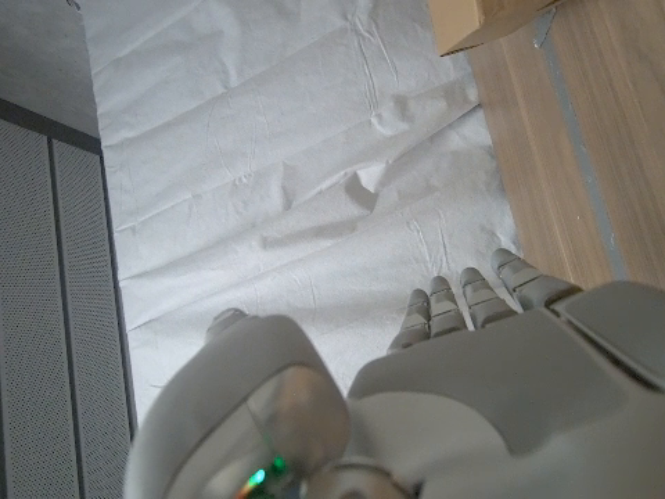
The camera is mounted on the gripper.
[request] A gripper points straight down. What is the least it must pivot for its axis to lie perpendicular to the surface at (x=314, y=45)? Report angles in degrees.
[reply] roughly 88°
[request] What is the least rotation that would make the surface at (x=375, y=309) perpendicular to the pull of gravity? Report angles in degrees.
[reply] roughly 83°
